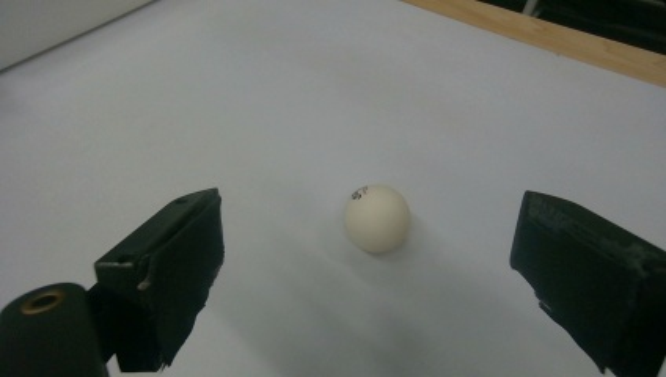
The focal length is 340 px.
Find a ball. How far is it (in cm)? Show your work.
Position in the image: (377, 219)
Edges: (377, 184), (377, 253)
Size in pixels = 253 - 184 = 69 px
Actual size: about 4.0 cm
Distance = focal length * actual size / size in pixels = 340 * 4.0 / 69 = 19.7 cm
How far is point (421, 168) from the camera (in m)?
0.255
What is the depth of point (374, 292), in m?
0.201
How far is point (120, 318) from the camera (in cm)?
6.2
